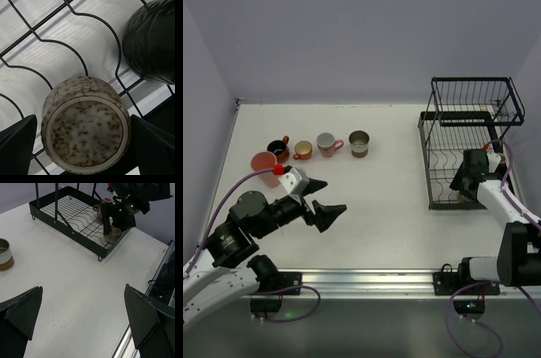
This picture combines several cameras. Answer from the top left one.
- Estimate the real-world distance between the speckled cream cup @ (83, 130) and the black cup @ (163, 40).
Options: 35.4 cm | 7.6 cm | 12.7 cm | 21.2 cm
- 7.6 cm
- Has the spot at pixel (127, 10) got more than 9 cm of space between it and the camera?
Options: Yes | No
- Yes
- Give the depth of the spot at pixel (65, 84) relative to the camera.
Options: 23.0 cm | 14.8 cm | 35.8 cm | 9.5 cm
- 14.8 cm
